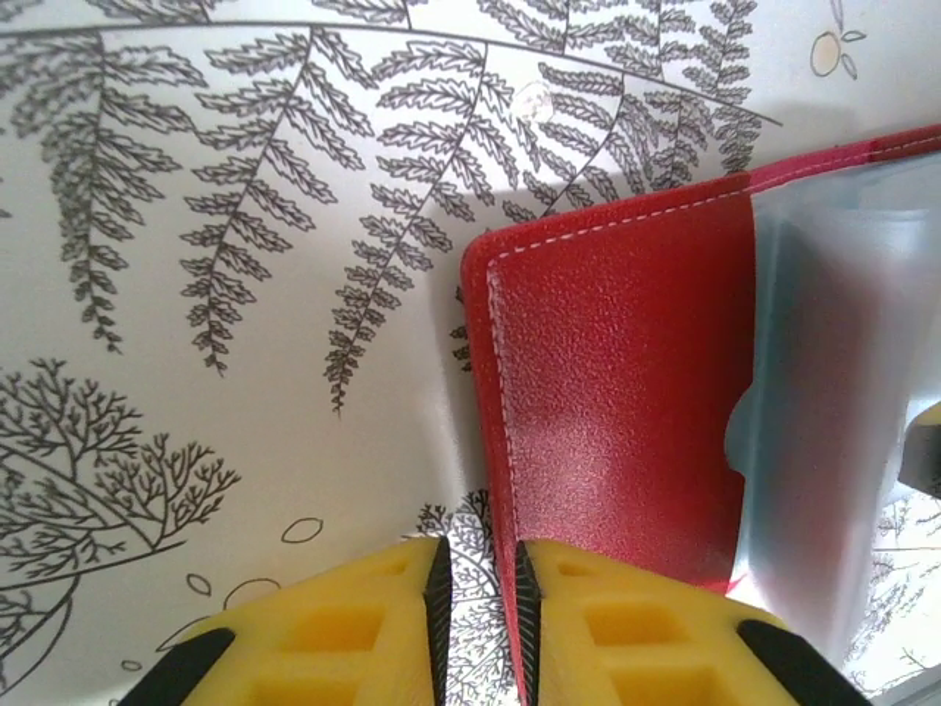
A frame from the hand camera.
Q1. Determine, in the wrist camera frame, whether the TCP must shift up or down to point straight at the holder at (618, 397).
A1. Up.

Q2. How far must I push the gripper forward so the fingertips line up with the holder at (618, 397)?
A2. 2.3 cm.

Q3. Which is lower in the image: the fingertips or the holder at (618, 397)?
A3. The fingertips.

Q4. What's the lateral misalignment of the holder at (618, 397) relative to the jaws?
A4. Right: 2.5 cm.

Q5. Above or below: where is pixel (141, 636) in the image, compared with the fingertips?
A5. Below.

